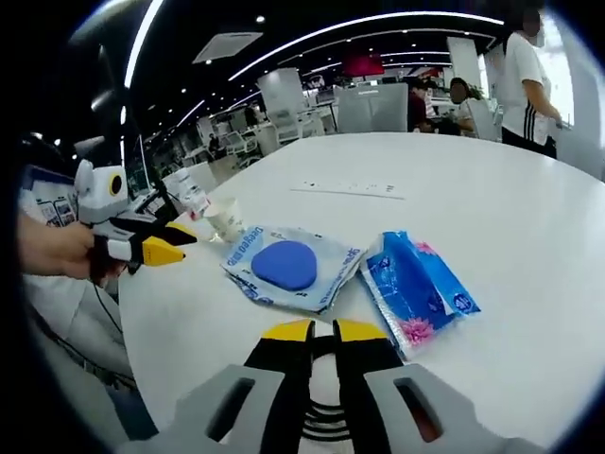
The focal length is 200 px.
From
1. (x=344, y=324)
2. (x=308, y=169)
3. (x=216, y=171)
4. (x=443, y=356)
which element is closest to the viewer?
(x=344, y=324)

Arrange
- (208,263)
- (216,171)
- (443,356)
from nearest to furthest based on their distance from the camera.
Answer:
(443,356) < (208,263) < (216,171)

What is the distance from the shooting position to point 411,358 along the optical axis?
154 millimetres

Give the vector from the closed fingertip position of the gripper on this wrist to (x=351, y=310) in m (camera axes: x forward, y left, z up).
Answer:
(0.091, -0.024, -0.037)

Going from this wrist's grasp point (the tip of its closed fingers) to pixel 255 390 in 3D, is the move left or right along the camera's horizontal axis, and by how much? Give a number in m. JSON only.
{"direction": "left", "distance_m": 0.034}

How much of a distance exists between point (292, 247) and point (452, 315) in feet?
0.781

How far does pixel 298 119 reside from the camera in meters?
2.829

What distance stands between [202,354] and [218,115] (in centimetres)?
620.2

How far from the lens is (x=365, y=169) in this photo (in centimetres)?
52.4

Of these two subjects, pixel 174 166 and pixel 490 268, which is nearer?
pixel 490 268

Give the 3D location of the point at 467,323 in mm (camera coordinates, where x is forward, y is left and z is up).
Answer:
(158, -160, -100)

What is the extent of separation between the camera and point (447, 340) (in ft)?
0.505

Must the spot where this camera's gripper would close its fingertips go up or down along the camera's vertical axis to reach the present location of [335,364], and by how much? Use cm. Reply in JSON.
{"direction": "down", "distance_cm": 8.0}

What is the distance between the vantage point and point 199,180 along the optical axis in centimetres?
187.1

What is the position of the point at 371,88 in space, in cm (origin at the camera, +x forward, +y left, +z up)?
(87.5, -28.3, 78.4)

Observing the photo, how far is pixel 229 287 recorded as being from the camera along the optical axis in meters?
0.294

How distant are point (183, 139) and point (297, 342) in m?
6.312

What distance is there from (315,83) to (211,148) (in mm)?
3284

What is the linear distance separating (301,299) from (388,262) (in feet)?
0.380

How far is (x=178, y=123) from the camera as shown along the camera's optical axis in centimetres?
402.3

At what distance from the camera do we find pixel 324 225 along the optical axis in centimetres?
36.3

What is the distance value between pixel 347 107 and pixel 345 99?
52 mm

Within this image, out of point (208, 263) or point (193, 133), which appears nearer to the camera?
point (208, 263)

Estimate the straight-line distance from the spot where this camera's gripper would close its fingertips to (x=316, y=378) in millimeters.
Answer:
100

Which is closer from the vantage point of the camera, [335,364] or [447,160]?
[335,364]

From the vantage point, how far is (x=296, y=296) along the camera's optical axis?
0.800 feet

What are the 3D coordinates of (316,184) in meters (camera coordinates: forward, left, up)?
(0.514, 0.011, 0.120)
